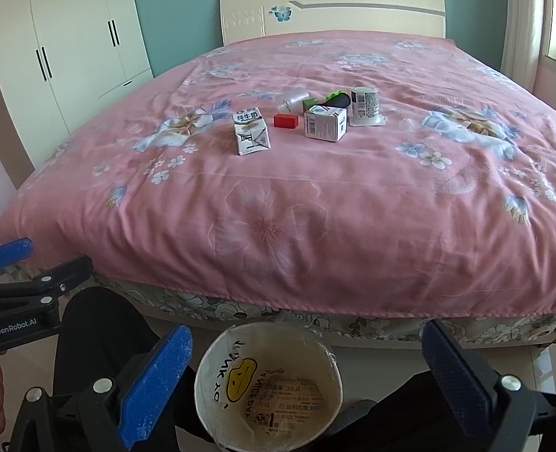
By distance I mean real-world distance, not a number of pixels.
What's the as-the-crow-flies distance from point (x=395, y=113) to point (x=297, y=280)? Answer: 36.8 cm
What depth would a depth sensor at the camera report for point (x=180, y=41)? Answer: 217.1 cm
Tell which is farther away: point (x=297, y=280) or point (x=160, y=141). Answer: point (x=160, y=141)
